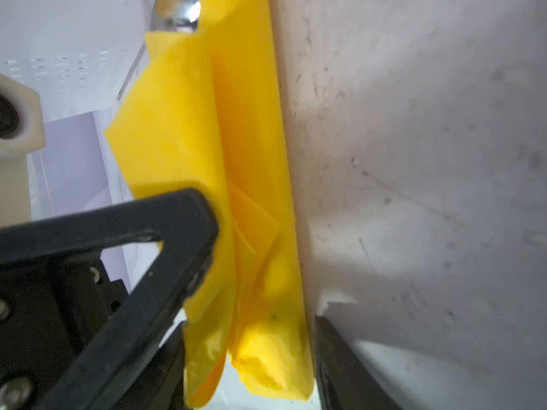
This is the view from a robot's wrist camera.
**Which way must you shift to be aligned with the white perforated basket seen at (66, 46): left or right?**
left

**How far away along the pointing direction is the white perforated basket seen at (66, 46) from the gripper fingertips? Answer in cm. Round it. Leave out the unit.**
12

